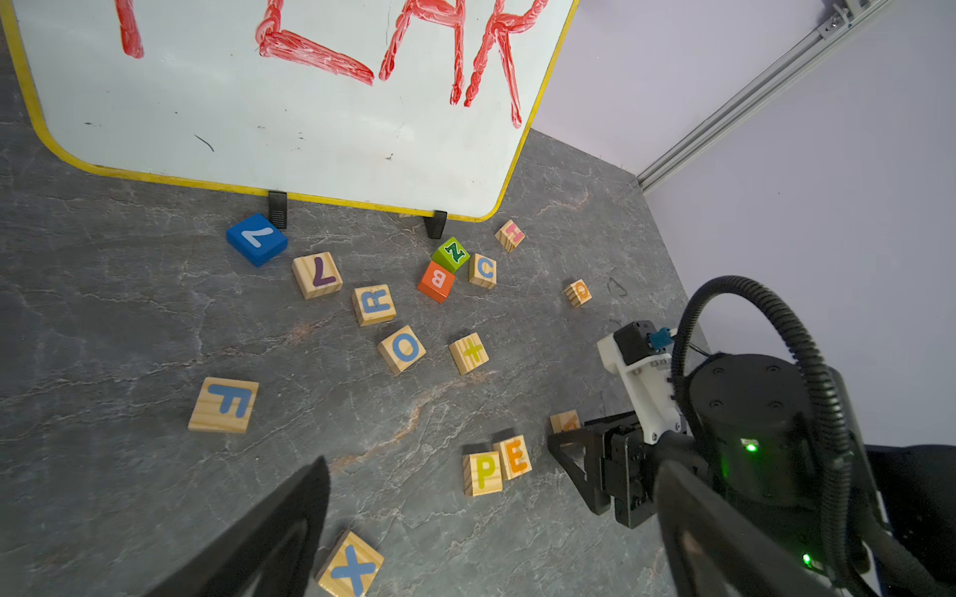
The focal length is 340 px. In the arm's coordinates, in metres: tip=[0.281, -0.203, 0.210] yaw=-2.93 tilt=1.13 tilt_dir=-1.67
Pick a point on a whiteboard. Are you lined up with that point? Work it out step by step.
Whiteboard: at (164, 98)
Where the gripper would land if lowered straight down: (330, 507)
Gap right in the image ≈ -0.170 m
Gap up in the image ≈ 0.213 m
Image right, in the arm's axes = (cos(yaw), sin(yaw)) = (cos(-2.93), sin(-2.93)) = (-0.978, -0.210)
Image up, in the arm's axes = (-sin(yaw), cos(yaw)) = (0.210, -0.978)
Move = gap right × image right + gap up × image up = -0.170 × (-0.978, -0.210) + 0.213 × (0.210, -0.978) = (0.211, -0.173) m
Target = tip + move = (0.281, -0.203) + (0.211, -0.173) = (0.492, -0.376) m
Distance to move = √(0.211² + (-0.173)²) = 0.273 m
Lined up (within 0.02 m)? 0.273 ≥ 0.02, so no
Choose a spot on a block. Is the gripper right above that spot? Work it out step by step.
Block: at (227, 396)
Where the gripper would land if lowered straight down: (330, 507)
Gap right in the image ≈ -0.081 m
Gap up in the image ≈ 0.057 m
Image right, in the arm's axes = (cos(yaw), sin(yaw)) = (cos(-2.93), sin(-2.93)) = (-0.978, -0.210)
Image up, in the arm's axes = (-sin(yaw), cos(yaw)) = (0.210, -0.978)
Move = gap right × image right + gap up × image up = -0.081 × (-0.978, -0.210) + 0.057 × (0.210, -0.978) = (0.091, -0.039) m
Target = tip + move = (0.281, -0.203) + (0.091, -0.039) = (0.372, -0.242) m
Distance to move = √(0.091² + (-0.039)²) = 0.099 m
Lined up (within 0.02 m)? 0.099 ≥ 0.02, so no
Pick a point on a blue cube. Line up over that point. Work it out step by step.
Blue cube: at (257, 239)
Where the gripper would land if lowered straight down: (330, 507)
Gap right in the image ≈ -0.099 m
Gap up in the image ≈ 0.171 m
Image right, in the arm's axes = (cos(yaw), sin(yaw)) = (cos(-2.93), sin(-2.93)) = (-0.978, -0.210)
Image up, in the arm's axes = (-sin(yaw), cos(yaw)) = (0.210, -0.978)
Move = gap right × image right + gap up × image up = -0.099 × (-0.978, -0.210) + 0.171 × (0.210, -0.978) = (0.133, -0.146) m
Target = tip + move = (0.281, -0.203) + (0.133, -0.146) = (0.414, -0.349) m
Distance to move = √(0.133² + (-0.146)²) = 0.197 m
Already lined up (within 0.02 m)? 0.197 ≥ 0.02, so no
